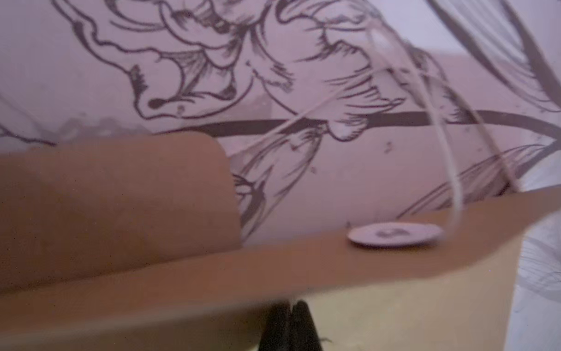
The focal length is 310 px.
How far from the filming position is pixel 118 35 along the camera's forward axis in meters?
0.070

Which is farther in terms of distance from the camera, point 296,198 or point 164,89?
point 296,198

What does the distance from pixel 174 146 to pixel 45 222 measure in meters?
0.032

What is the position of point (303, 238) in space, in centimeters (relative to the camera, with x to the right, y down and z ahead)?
(0.8, 1.9, 10.6)

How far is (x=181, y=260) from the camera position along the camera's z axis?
9.0 cm

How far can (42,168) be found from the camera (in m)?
0.071

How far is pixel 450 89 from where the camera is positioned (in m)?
0.118

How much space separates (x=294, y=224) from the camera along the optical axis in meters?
0.103

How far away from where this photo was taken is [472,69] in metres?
0.120

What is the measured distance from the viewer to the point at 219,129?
85 mm

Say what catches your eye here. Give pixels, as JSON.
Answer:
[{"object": "disc", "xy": [392, 234]}]

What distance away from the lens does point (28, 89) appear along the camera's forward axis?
0.067 metres

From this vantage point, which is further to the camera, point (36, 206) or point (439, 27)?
point (439, 27)

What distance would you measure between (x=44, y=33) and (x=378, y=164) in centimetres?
10.0

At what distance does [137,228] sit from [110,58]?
0.039 m

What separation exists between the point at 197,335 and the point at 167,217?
1.41 inches

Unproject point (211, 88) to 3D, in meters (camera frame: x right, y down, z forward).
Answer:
(-0.018, -0.022, 0.081)

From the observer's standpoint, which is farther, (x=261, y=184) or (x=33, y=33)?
(x=261, y=184)
